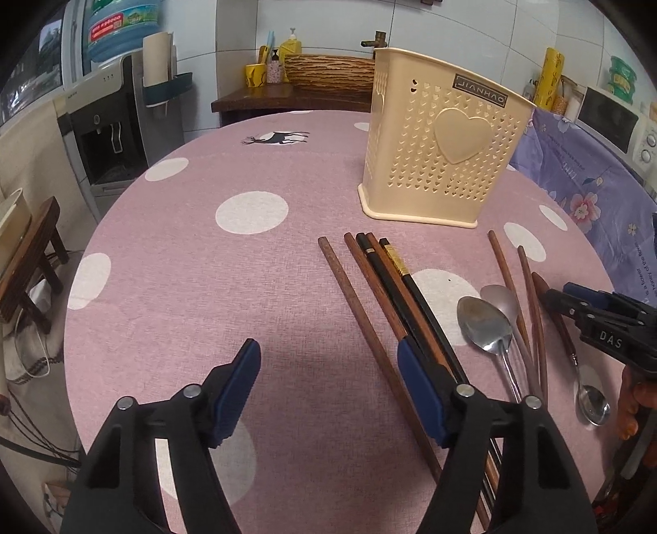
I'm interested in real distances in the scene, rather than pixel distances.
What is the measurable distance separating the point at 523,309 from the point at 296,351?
0.20 m

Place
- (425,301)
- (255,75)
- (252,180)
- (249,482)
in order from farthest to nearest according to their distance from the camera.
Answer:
(255,75)
(252,180)
(425,301)
(249,482)

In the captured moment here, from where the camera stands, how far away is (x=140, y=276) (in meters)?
0.17

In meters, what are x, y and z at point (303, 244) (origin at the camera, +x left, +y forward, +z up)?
(0.021, 0.205, 0.025)

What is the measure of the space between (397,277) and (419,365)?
99 mm

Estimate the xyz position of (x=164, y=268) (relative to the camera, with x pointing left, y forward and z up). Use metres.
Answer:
(0.136, 0.176, 0.006)

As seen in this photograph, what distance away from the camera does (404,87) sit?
13.6 cm

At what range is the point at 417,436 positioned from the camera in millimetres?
115

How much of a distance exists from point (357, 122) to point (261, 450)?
538mm

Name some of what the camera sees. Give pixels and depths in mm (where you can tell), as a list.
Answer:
- cream perforated utensil holder [447, 139]: 167 mm
- water dispenser [107, 123]
- wooden stool [32, 255]
- pink dotted tablecloth [205, 267]: 181 mm
- woven basin [328, 71]: 574 mm

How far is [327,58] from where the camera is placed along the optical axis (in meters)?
0.54

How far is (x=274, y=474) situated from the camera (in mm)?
98

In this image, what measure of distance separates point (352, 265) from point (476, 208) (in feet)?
0.51

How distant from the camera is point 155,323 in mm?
145

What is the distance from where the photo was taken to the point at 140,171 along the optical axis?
0.58 m

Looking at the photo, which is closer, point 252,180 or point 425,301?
point 425,301

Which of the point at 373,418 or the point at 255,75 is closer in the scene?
the point at 373,418

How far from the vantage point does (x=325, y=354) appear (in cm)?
14.7
